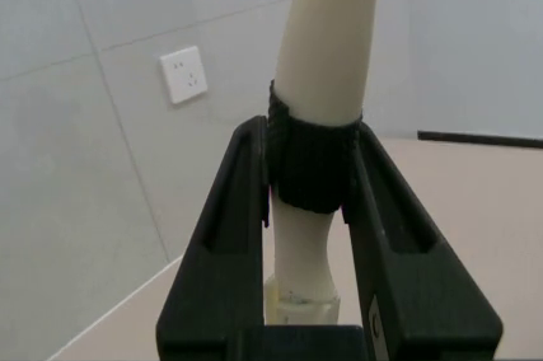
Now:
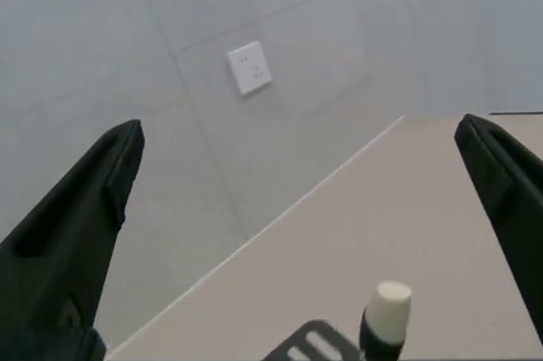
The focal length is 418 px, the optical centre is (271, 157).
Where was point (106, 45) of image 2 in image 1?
[14, 34]
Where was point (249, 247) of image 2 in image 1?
[170, 269]
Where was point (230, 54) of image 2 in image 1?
[163, 58]
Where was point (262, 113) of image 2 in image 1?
[194, 125]
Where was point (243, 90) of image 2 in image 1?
[175, 99]
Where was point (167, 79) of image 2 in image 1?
[88, 80]
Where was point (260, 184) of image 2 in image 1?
[186, 202]
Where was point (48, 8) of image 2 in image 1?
out of view
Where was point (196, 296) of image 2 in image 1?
[105, 327]
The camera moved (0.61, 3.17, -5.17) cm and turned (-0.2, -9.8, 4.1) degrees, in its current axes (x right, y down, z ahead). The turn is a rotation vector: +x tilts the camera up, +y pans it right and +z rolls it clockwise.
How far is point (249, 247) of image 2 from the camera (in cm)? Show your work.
Same point in image 1: (170, 269)
Lens distortion: small
Without the rotation = (170, 269) rotated by (0.2, 9.8, -4.1) degrees = (251, 269)
Parallax in y = 269 − 247 = 22 px
Pixels from centre = 269 − 157 = 112 px
Depth = (focal length × move down − pixels from centre × move ahead) ÷ parallax = (418 × 3.17 − 112 × (-5.17)) ÷ 22 = (1325.06 − (-579.04)) ÷ 22 = 1904.1 ÷ 22 = 86.5 cm
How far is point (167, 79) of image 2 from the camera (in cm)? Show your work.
Same point in image 1: (88, 80)
Lens distortion: small
Without the rotation = (88, 80) rotated by (0.2, 9.8, -4.1) degrees = (163, 93)
Parallax in y = 93 − 79 = 14 px
Pixels from centre = 93 − 157 = -64 px
Depth = (focal length × move down − pixels from centre × move ahead) ÷ parallax = (418 × 3.17 − (-64) × (-5.17)) ÷ 14 = (1325.06 − 330.88) ÷ 14 = 994.18 ÷ 14 = 71.0 cm
